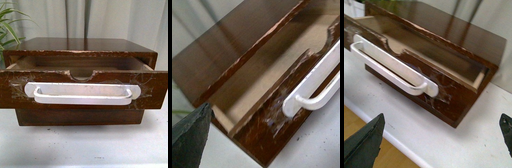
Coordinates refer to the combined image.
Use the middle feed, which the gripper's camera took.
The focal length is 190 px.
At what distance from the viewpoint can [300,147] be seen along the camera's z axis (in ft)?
1.18

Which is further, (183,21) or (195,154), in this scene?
(183,21)

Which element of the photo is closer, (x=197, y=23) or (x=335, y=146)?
(x=335, y=146)

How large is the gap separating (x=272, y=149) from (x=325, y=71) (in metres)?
0.12

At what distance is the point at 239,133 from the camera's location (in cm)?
19.8

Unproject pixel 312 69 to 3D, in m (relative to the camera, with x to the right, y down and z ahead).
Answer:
(0.071, -0.018, 0.232)

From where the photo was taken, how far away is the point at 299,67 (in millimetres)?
220

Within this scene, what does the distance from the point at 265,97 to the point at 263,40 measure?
111mm

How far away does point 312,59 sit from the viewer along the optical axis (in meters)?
0.23

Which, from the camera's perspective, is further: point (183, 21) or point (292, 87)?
point (183, 21)

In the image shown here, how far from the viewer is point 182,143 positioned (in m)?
0.08

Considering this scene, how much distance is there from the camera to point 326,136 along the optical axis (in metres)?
0.35

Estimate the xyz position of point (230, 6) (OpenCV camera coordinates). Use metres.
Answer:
(-0.080, -0.244, 0.583)

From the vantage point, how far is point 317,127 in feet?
1.21

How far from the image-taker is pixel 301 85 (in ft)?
0.73

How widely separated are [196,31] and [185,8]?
67mm

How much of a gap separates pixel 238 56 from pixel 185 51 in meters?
0.23
